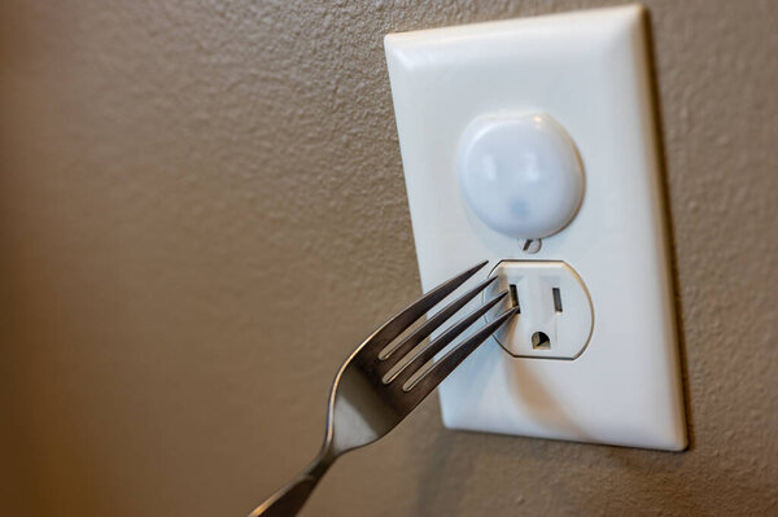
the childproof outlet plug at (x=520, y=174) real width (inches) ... 1.4
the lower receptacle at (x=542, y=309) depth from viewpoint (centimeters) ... 32.0
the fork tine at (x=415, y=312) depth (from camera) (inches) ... 12.3
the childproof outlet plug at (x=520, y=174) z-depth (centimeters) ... 30.4
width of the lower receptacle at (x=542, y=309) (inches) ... 1.3
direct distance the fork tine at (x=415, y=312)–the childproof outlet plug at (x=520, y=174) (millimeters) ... 46
